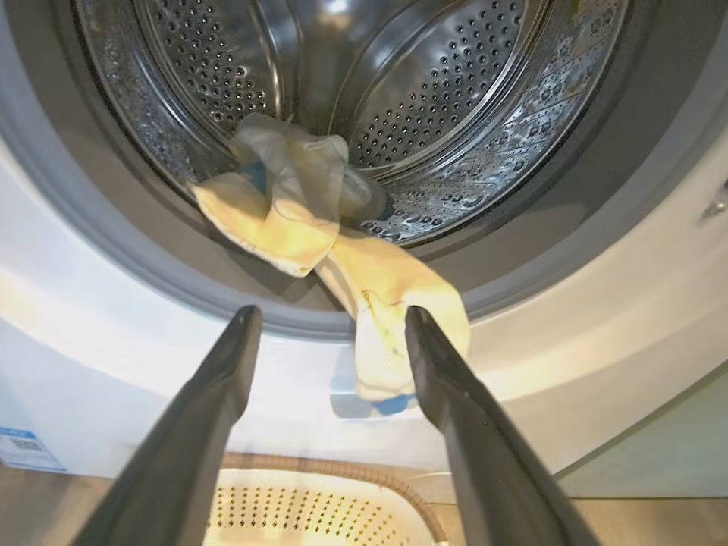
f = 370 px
Seen from the camera, the blue label at (14, 447) lies at a depth of 34.4 cm.
Seen from the camera, the clothes at (298, 205) lies at a depth of 29.6 cm.
Seen from the camera, the surface at (396, 102) lies at a depth of 48.3 cm.
Seen from the camera, the surface at (290, 418) lies at a depth of 30.3 cm.
Seen from the camera, the surface at (136, 250) lies at a depth of 19.5 cm.
Seen from the camera, the surface at (33, 138) lies at a depth of 14.6 cm.
The surface at (571, 137) is at a depth of 22.8 cm.
The range from the camera to the surface at (516, 53) is 44.7 cm.
